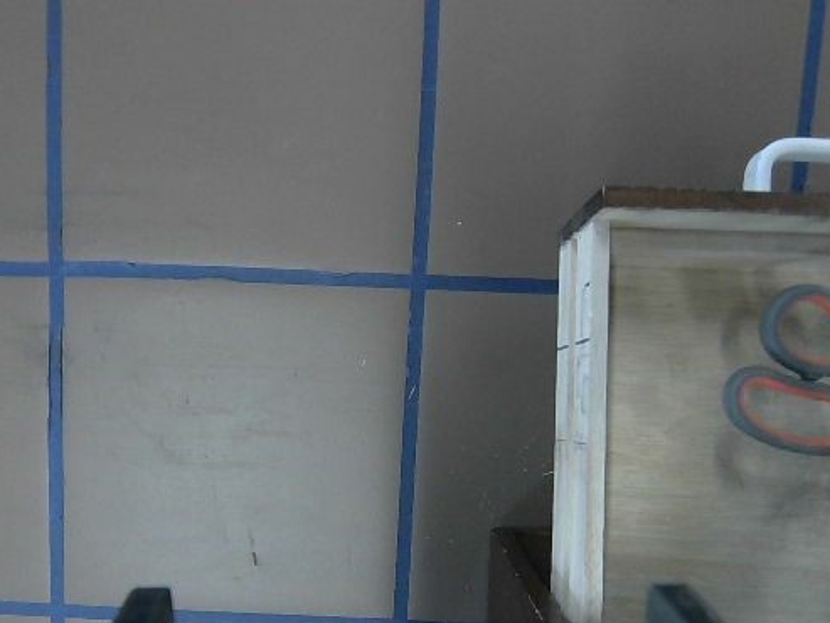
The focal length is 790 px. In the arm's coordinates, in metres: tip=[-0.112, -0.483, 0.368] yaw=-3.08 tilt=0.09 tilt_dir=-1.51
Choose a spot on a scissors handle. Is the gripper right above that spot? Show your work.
Scissors handle: at (750, 379)
Going straight down, the gripper lands at: (384, 394)
Gap right in the picture ≈ 0.189 m
Gap up in the picture ≈ 0.018 m
Picture right, in the arm's axes = (cos(yaw), sin(yaw)) = (cos(-3.08), sin(-3.08)) = (-0.998, -0.062)
Picture up, in the arm's axes = (-sin(yaw), cos(yaw)) = (0.062, -0.998)
Move = gap right * picture right + gap up * picture up = 0.189 * (-0.998, -0.062) + 0.018 * (0.062, -0.998) = (-0.188, -0.030) m
Target = tip + move = (-0.112, -0.483) + (-0.188, -0.030) = (-0.300, -0.513) m
Length of the move = sqrt((-0.188)^2 + (-0.030)^2) = 0.190 m
Lined up (within 0.02 m)? 0.190 >= 0.02, so no
